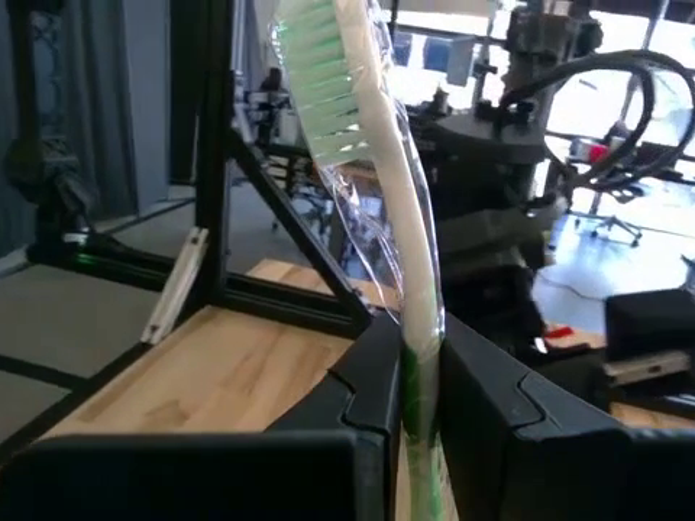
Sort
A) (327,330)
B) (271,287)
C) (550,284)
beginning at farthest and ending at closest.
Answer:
(550,284) > (271,287) > (327,330)

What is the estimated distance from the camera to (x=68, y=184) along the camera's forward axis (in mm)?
677

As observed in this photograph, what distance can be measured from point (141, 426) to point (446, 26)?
11.642 feet

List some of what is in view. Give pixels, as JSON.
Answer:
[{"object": "wrapped green-and-white toothbrush", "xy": [355, 102]}]

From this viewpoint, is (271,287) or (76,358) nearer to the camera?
(271,287)

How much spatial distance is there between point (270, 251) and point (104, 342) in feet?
3.760

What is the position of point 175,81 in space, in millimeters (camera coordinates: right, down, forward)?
(-1203, -1264, 3393)

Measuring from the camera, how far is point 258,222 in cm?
335.4

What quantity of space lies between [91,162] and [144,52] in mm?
773

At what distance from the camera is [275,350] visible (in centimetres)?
56.6

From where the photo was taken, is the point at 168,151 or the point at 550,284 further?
the point at 168,151

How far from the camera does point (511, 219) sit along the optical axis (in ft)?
0.661

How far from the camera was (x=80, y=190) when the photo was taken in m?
0.694

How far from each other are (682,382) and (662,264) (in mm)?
4149

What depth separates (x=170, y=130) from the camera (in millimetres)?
3483

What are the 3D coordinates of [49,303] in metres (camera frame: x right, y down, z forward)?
(-1.307, 0.188, 2.162)

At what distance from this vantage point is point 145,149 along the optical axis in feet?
10.376

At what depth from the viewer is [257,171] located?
0.570 metres
